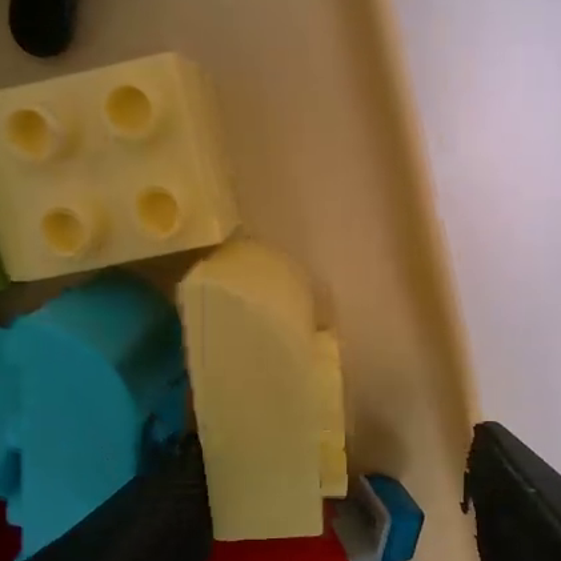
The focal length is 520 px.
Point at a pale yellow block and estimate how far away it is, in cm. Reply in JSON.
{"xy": [97, 171], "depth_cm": 8.6}
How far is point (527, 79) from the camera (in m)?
0.10
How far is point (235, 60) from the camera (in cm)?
10.1
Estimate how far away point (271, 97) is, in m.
0.10
